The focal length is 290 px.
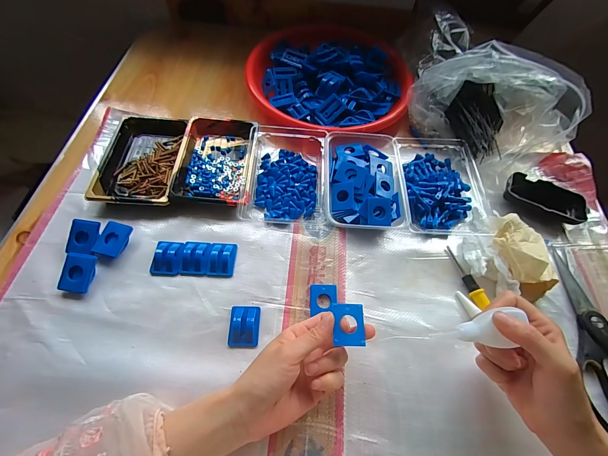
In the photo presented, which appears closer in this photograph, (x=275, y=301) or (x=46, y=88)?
(x=275, y=301)

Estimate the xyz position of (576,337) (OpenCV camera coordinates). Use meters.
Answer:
(0.332, 0.133, 0.347)

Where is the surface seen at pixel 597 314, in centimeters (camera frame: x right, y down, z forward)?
(37.0, 10.9, 36.0)

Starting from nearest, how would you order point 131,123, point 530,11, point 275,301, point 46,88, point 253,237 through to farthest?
point 275,301
point 253,237
point 131,123
point 530,11
point 46,88

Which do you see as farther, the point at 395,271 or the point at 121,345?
the point at 395,271

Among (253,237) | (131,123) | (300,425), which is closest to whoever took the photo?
(300,425)

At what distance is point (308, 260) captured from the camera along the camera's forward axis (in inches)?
14.91

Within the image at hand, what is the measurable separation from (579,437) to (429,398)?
0.392 feet

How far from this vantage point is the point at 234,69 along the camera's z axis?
563 millimetres

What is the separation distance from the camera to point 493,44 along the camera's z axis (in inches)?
17.95

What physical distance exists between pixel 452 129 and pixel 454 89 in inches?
2.41

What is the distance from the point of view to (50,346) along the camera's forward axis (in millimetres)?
309

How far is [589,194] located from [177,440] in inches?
25.45

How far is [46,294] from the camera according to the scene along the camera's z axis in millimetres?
336

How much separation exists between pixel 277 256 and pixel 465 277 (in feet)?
0.815

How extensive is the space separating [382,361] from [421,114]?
0.409 m

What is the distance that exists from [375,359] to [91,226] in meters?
0.388

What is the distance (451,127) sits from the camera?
47.6cm

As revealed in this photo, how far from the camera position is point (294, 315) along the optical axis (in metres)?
0.346

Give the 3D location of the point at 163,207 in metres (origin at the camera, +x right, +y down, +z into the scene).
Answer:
(-0.193, -0.029, 0.390)

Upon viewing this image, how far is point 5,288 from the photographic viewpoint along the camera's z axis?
1.106 ft

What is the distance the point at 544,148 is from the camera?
459 millimetres
